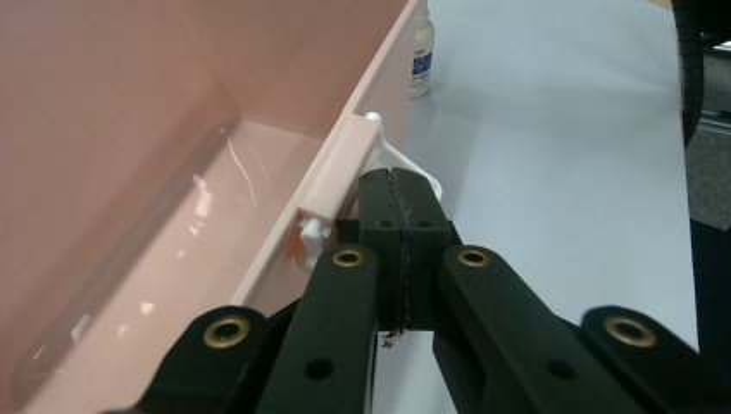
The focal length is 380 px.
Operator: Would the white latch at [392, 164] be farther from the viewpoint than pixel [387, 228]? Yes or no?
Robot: yes
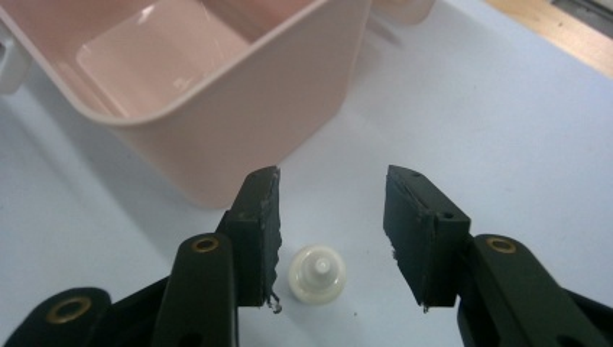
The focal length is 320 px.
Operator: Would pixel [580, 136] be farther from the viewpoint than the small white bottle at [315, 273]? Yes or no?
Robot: yes
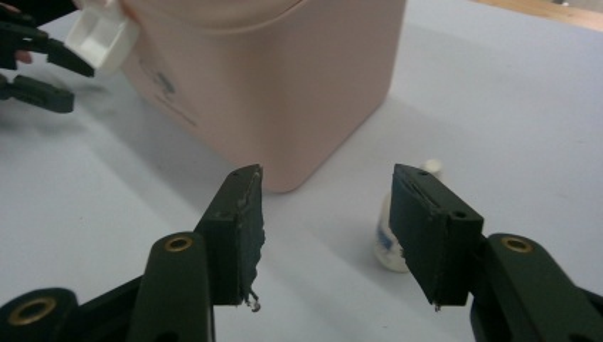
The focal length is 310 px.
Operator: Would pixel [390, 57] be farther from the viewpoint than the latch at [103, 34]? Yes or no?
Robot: yes
